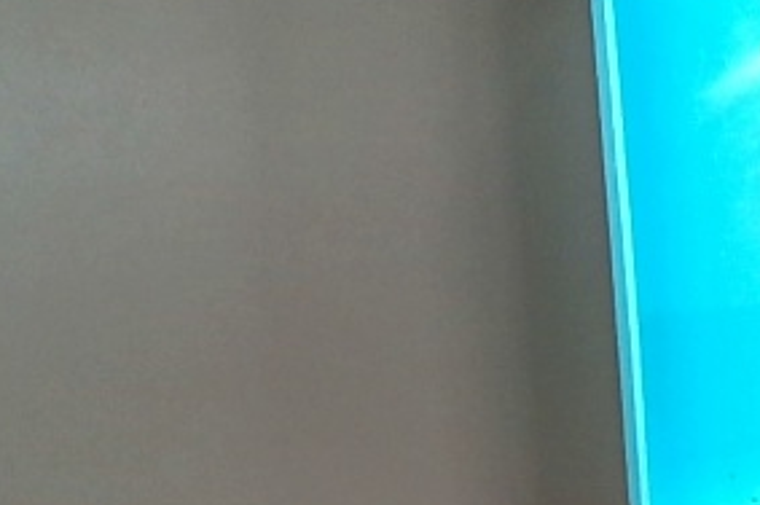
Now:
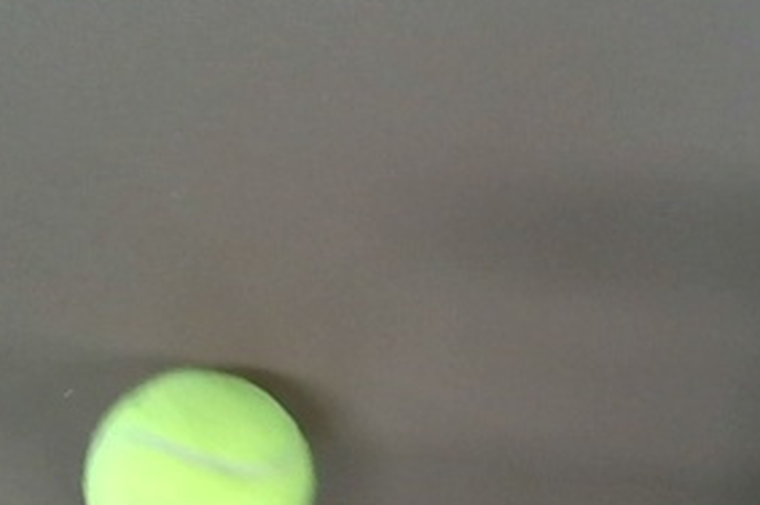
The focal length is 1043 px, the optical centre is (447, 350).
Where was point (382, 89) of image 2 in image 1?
[189, 301]
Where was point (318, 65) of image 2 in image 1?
[152, 295]
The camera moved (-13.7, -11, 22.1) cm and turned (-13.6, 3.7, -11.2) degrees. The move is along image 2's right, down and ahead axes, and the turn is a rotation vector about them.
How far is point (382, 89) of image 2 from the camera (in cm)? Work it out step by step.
In image 1: (189, 301)
Lens distortion: small
With the camera's turn undone = (189, 301) rotated by (13.6, -3.7, 11.2) degrees = (143, -17)
Parallax in x = 143 − 382 = -239 px
Pixels from centre = 143 − 447 = -304 px
Depth = (focal length × move right − pixels from centre × move ahead) ÷ parallax = (1043 × (-13.7) − (-304) × 22.1) ÷ (-239) = (-14289.1 − (-6718.4)) ÷ (-239) = -7570.7 ÷ (-239) = 31.7 cm
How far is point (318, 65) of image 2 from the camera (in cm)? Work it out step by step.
In image 1: (152, 295)
Lens distortion: small
With the camera's turn undone = (152, 295) rotated by (13.6, -3.7, 11.2) degrees = (104, -32)
Parallax in x = 104 − 318 = -214 px
Pixels from centre = 104 − 447 = -343 px
Depth = (focal length × move right − pixels from centre × move ahead) ÷ parallax = (1043 × (-13.7) − (-343) × 22.1) ÷ (-214) = (-14289.1 − (-7580.3)) ÷ (-214) = -6708.8 ÷ (-214) = 31.3 cm
